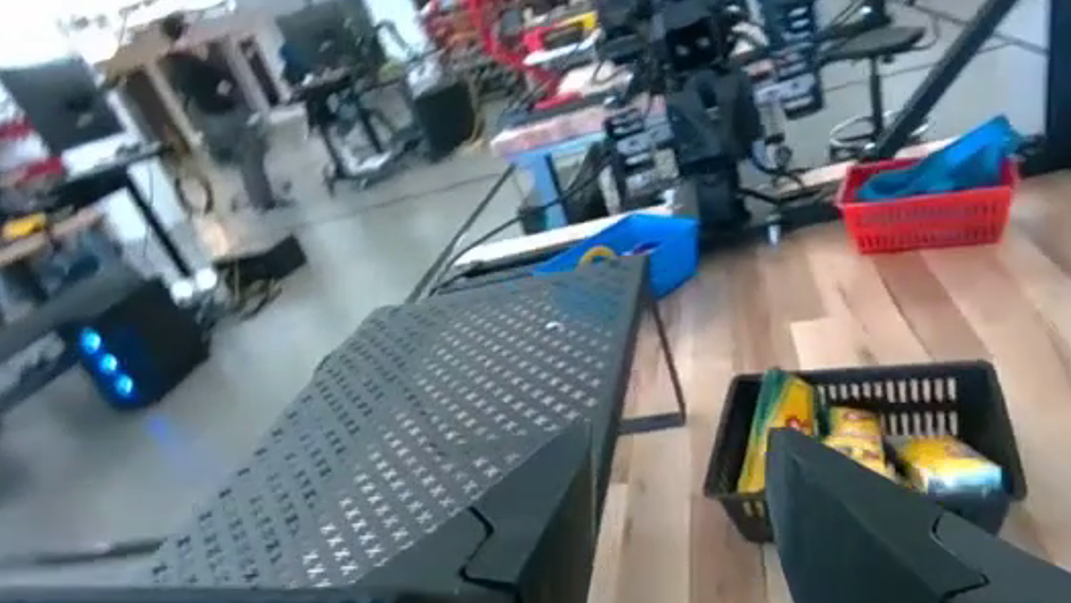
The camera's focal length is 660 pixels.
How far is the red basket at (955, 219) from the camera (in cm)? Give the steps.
True size ≈ 14.5 cm
Opposite edges: (839, 206), (1008, 206)
Apparent size = 1008 - 839 = 169 px
Distance = focal length · true size / apparent size = 660 · 14.5 / 169 = 56.6 cm
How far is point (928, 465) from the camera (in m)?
0.336
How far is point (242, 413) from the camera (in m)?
2.521
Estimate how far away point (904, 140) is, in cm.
69.3
